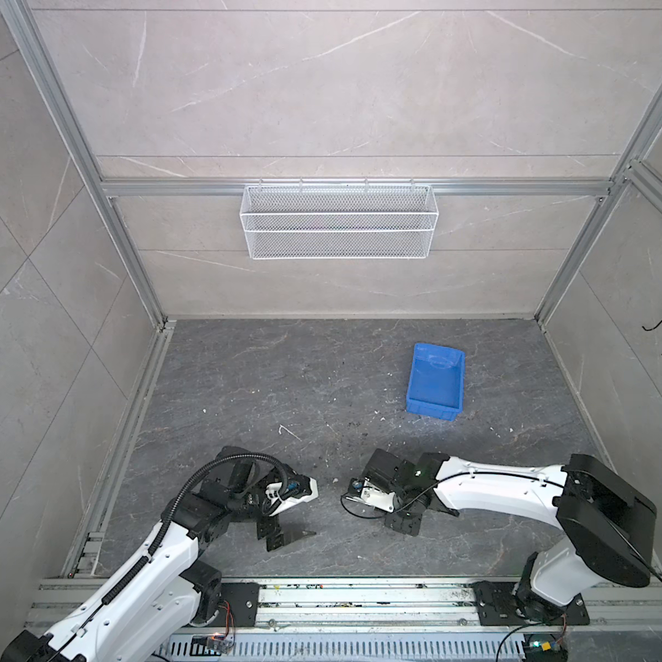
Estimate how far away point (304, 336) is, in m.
1.197
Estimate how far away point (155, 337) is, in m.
1.251
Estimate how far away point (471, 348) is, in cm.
116.5
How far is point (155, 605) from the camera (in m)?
0.580
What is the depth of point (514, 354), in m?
1.154
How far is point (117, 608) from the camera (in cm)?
45.9
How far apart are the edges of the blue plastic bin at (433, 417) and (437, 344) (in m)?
0.218
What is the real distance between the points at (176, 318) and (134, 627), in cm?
88.8
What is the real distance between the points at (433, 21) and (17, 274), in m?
0.869
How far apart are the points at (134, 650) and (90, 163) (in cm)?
92.1
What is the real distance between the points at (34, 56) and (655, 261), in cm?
129.3
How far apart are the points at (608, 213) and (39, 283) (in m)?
1.266
